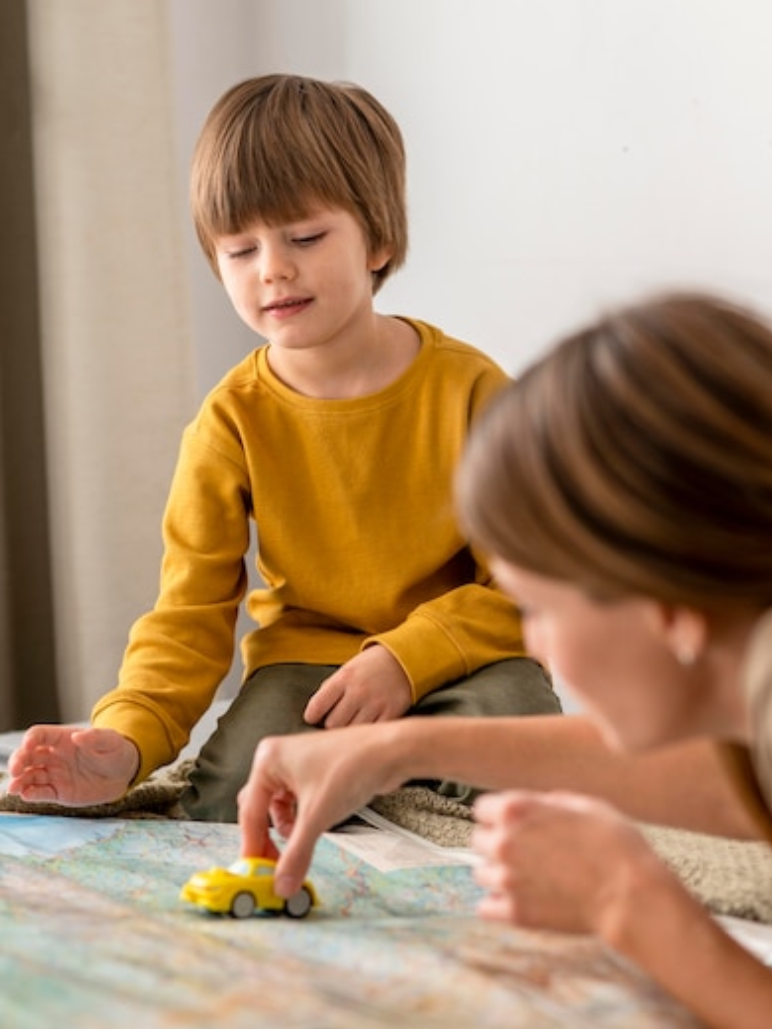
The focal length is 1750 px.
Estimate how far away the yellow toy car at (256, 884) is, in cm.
124.6
